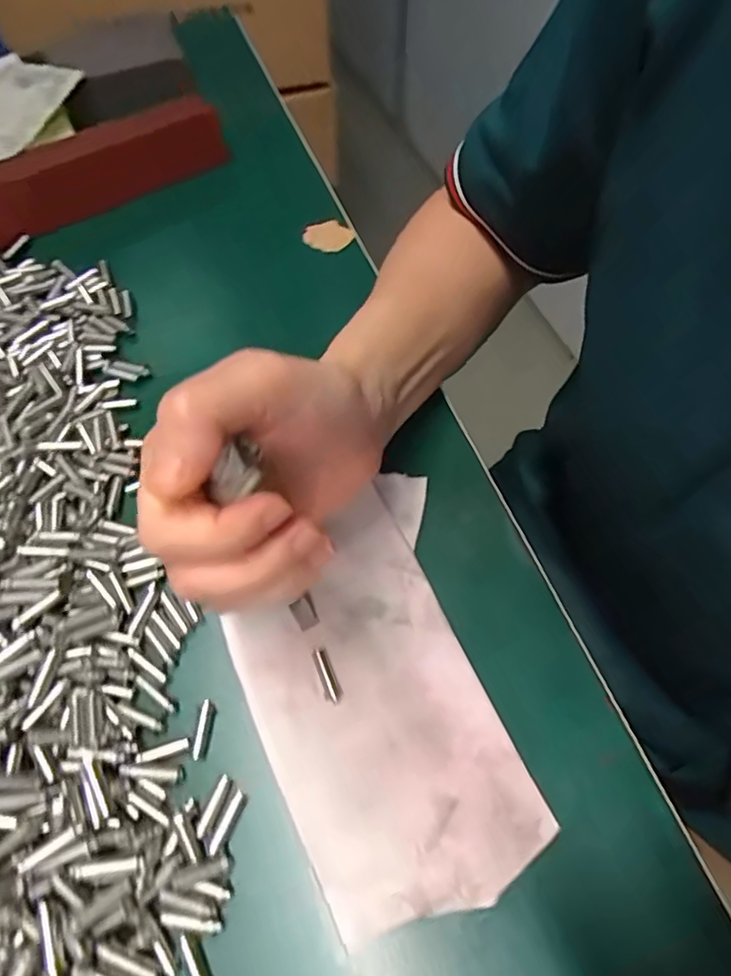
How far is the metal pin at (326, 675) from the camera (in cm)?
23.0
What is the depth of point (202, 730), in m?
0.220
